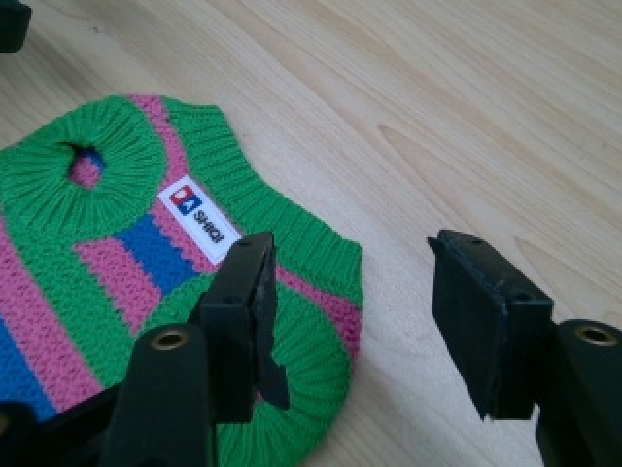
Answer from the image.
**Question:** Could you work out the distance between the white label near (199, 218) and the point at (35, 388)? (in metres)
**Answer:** 0.074 metres

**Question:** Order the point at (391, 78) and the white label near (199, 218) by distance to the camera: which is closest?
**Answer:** The white label near (199, 218)

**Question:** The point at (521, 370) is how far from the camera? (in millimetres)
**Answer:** 71 millimetres

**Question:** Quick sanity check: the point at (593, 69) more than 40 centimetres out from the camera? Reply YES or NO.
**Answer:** NO

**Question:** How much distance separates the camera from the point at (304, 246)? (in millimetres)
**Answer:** 155 millimetres

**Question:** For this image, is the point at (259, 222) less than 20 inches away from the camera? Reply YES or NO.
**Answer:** YES

